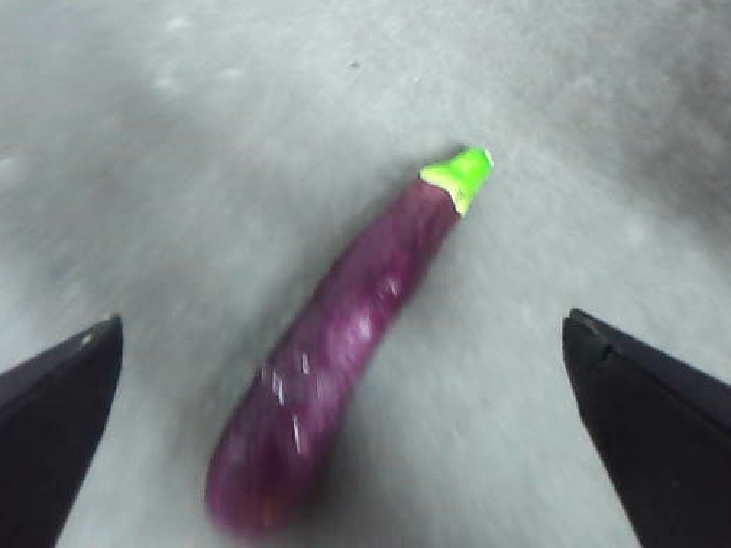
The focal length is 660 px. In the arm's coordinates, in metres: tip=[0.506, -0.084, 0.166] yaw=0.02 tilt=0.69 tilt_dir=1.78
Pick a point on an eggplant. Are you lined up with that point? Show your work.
Eggplant: pixel (335, 353)
Spot straight below the gripper: (401, 376)
Offset right in the picture ≈ -0.022 m
Offset up in the picture ≈ 0.006 m
Picture right, in the arm's axes = (cos(yaw), sin(yaw)) = (cos(0.02), sin(0.02)) = (1.000, 0.020)
Picture up, in the arm's axes = (-sin(yaw), cos(yaw)) = (-0.020, 1.000)
Move = offset right × picture right + offset up × picture up = -0.022 × (1.000, 0.020) + 0.006 × (-0.020, 1.000) = (-0.022, 0.006) m
Goal = tip + move = (0.506, -0.084) + (-0.022, 0.006) = (0.484, -0.078) m
Distance to move = √((-0.022)² + 0.006²) = 0.023 m
Lined up (within 0.02 m)? 0.023 ≥ 0.02, so no
